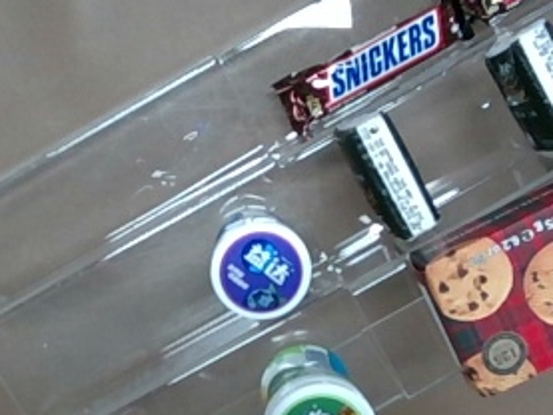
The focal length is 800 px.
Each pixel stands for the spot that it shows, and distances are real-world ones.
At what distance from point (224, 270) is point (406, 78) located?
17.1 cm

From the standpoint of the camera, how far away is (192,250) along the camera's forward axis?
1.849 feet

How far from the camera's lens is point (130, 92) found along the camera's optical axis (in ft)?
1.813

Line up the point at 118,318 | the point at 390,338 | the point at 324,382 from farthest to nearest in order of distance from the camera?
1. the point at 118,318
2. the point at 390,338
3. the point at 324,382

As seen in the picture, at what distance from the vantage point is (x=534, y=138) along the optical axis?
1.625 ft

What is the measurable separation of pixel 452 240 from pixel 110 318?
10.14 inches

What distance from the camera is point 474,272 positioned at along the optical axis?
41.9 centimetres

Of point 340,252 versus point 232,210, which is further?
point 340,252

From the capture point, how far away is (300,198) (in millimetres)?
569

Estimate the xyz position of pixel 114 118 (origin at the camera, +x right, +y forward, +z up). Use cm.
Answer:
(-11.2, 55.1, 6.1)

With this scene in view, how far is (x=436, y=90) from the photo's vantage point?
562 millimetres

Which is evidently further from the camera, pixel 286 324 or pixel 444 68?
pixel 286 324

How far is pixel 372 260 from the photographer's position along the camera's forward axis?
20.17 inches

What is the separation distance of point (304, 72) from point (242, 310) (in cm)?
15.8

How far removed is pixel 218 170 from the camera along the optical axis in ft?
1.826

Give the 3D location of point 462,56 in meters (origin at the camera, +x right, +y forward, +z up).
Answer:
(0.107, 0.470, 0.086)

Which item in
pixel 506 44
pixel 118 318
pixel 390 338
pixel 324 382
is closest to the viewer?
pixel 324 382

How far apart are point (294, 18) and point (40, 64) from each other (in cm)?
17.7

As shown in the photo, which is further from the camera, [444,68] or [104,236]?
[104,236]

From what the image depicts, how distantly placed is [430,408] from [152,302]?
221 mm

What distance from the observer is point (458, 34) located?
0.466m

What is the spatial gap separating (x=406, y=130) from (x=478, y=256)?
0.556ft

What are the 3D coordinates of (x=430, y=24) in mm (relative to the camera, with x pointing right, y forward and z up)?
(87, 461, 103)
